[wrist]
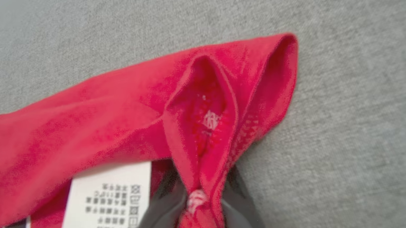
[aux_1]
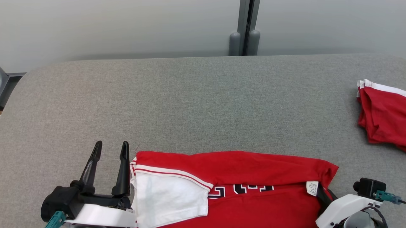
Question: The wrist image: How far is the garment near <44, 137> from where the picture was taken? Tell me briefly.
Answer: It's 108 mm away.

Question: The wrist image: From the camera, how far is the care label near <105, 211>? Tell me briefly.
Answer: The care label near <105, 211> sits about 79 mm away.

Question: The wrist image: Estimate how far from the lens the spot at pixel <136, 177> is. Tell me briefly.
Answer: Around 84 mm.

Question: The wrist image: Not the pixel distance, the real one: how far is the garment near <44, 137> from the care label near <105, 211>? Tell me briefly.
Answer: It comes to 51 mm.

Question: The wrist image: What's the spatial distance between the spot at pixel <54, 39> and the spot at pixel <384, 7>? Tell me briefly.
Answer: Estimated: 191 mm.

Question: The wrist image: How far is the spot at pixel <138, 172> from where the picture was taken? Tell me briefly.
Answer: The spot at pixel <138, 172> sits about 84 mm away.

